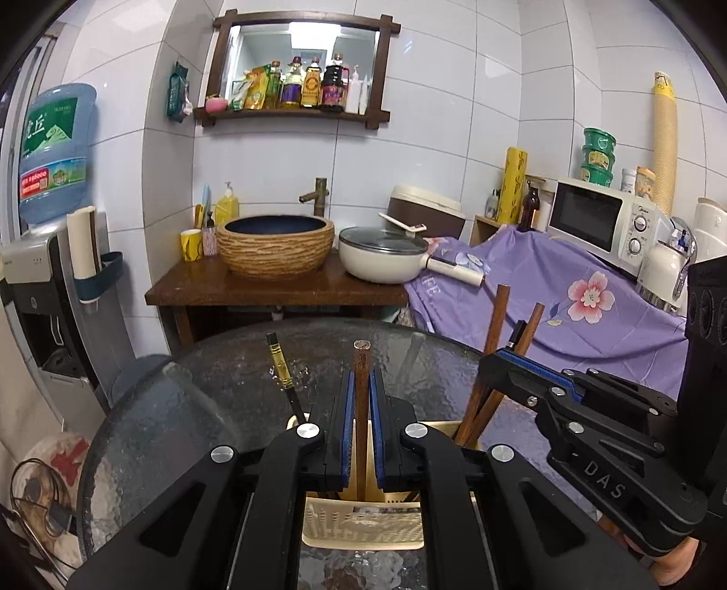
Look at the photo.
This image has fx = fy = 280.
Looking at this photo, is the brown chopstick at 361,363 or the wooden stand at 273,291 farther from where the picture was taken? wooden stand
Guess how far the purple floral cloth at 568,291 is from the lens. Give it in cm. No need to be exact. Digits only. 70
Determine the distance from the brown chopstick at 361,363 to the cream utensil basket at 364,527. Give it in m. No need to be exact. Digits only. 0.15
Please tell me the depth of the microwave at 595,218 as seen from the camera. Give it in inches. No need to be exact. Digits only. 26
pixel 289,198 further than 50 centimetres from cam yes
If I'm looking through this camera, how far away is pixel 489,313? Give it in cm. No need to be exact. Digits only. 77
